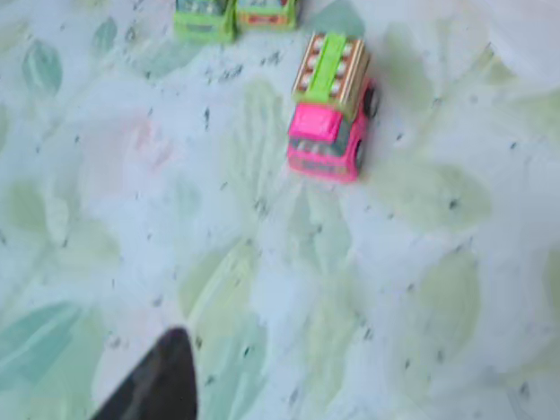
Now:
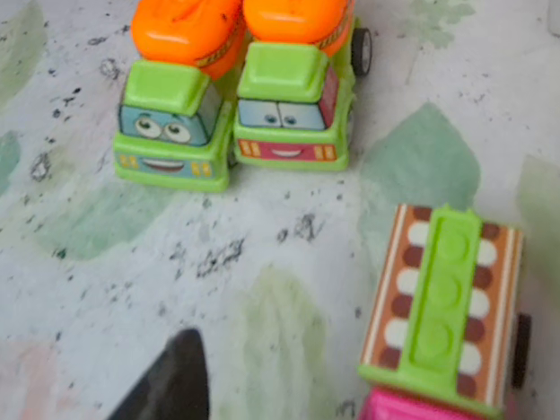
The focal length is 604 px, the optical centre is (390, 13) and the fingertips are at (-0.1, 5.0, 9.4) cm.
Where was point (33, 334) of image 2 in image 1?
[138, 111]
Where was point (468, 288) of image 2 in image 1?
[338, 62]
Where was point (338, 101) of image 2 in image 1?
out of view
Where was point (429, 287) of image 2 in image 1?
[321, 63]
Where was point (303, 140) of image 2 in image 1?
[271, 12]
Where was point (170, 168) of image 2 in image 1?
[203, 28]
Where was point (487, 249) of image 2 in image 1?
[348, 47]
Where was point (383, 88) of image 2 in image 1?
out of view
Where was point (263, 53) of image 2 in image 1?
out of view
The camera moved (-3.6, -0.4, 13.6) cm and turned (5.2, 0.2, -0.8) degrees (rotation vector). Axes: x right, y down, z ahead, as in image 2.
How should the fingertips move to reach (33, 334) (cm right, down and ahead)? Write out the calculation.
In image 1: (138, 111)
Lens distortion: small
With the camera's turn undone = (138, 111) rotated by (-5.2, -0.2, 0.8) degrees = (129, 165)
Parallax in y = 165 - 334 = -169 px
Pixels from centre = 165 - 13 = 152 px
Depth = (focal length * move down - pixels from centre * move ahead) / parallax = (604 * (-0.4) - 152 * 13.6) / (-169) = (-241.6 - 2067.2) / (-169) = -2308.8 / (-169) = 13.7 cm
Right of the camera ≈ -8.1 cm
Down from the camera ≈ 6.8 cm
From the fingertips = (right, down, depth) - fingertips = (-8.1, 6.8, 13.7) - (-0.1, 5.0, 9.4) = (-8.0, 1.8, 4.3) cm
Is that point where the fingertips would close? no
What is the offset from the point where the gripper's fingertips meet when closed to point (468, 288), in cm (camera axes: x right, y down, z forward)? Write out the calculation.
In image 1: (338, 62)
Lens distortion: small
With the camera's turn undone = (338, 62) rotated by (-5.2, -0.2, 0.8) degrees = (334, 117)
Parallax in y = 117 - 288 = -171 px
Pixels from centre = 117 - 13 = 104 px
Depth = (focal length * move down - pixels from centre * move ahead) / parallax = (604 * (-0.4) - 104 * 13.6) / (-171) = (-241.6 - 1414.4) / (-171) = -1656 / (-171) = 9.7 cm
Right of the camera ≈ 1.3 cm
Down from the camera ≈ 4.1 cm
From the fingertips = (right, down, depth) - fingertips = (1.3, 4.1, 9.7) - (-0.1, 5.0, 9.4) = (1.4, -0.9, 0.3) cm
Is that point where the fingertips would close? maybe
